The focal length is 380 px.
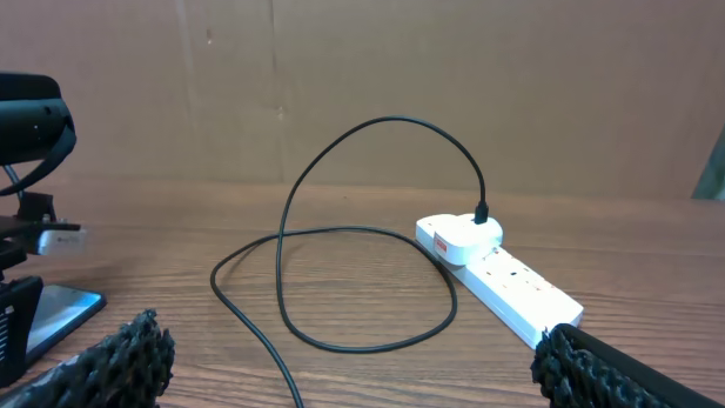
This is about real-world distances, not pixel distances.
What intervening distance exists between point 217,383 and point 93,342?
5.02 inches

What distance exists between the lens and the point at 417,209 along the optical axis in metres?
0.562

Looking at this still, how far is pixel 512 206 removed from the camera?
0.573 meters

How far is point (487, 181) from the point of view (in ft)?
2.046

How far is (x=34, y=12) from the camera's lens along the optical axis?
0.565 m

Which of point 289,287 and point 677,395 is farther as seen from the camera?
point 289,287

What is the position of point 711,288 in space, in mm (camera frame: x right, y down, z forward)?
(374, 91, 405)

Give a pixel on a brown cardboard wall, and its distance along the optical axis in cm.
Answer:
(367, 73), 56.7 cm

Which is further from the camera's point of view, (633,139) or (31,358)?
(633,139)

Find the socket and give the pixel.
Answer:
[509,280]

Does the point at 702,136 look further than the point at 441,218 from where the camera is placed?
Yes

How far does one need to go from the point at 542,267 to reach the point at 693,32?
398 mm

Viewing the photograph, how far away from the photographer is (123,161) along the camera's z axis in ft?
2.155

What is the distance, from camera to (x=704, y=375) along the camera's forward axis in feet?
0.999

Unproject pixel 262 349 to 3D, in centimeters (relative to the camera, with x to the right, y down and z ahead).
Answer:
(-8.5, 12.4, 32.5)

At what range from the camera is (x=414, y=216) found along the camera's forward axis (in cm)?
54.2

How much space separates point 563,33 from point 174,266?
1.928 feet

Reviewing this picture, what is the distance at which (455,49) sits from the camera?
545 millimetres

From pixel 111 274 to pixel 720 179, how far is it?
86.5cm
